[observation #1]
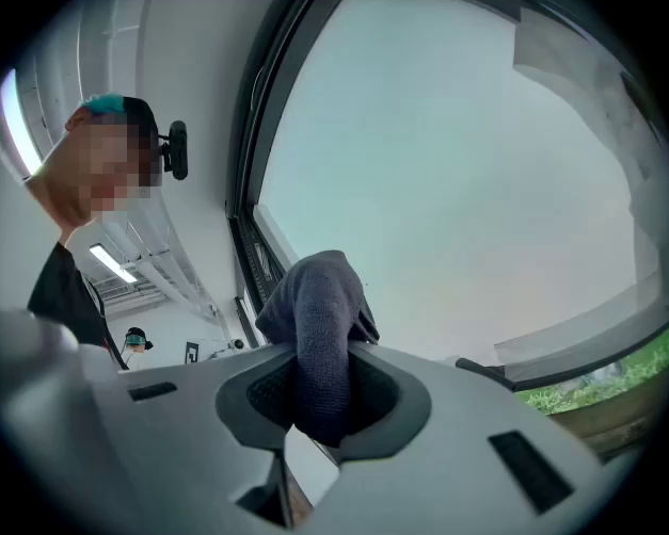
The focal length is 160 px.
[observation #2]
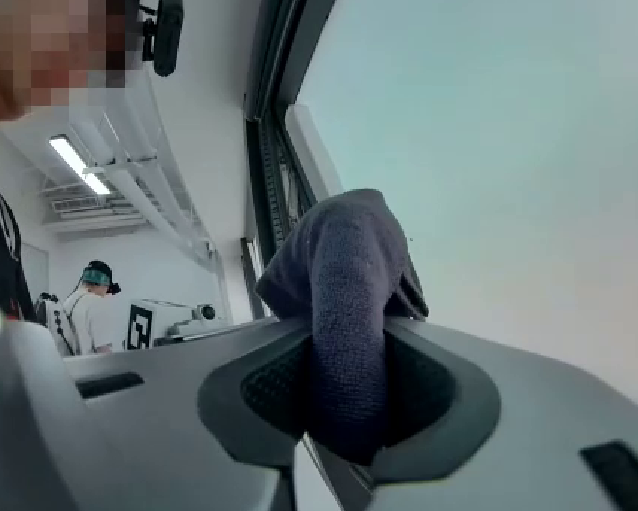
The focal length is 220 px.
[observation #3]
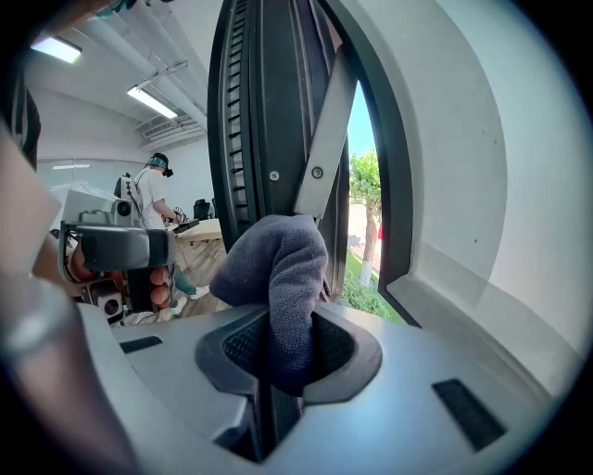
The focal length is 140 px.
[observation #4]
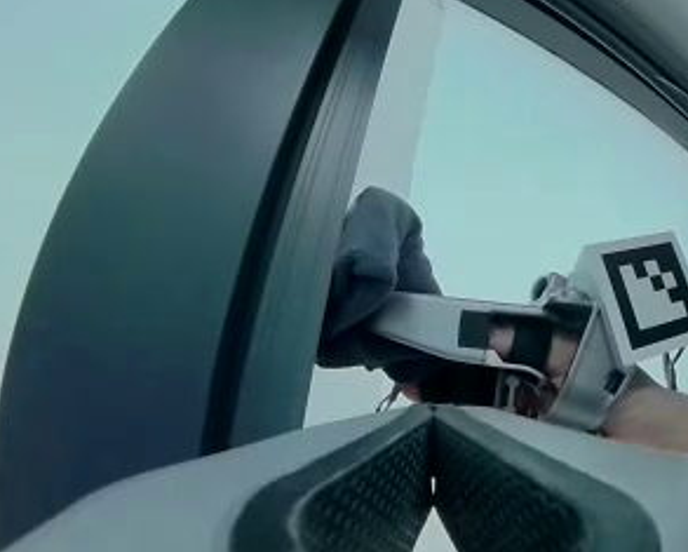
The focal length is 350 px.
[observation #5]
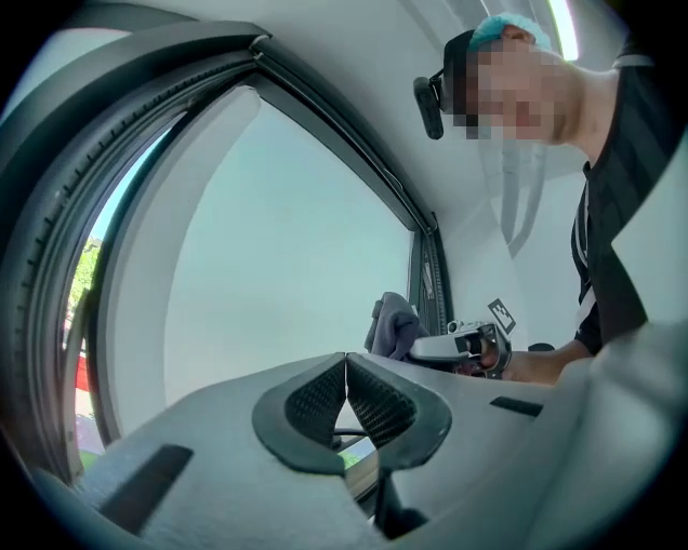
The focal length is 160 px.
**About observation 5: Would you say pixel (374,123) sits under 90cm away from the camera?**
Yes.

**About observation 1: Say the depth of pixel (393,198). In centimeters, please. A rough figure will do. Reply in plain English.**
About 25cm from the camera.

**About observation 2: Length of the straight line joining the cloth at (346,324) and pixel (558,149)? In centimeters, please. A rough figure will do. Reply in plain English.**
Around 22cm, point to point.

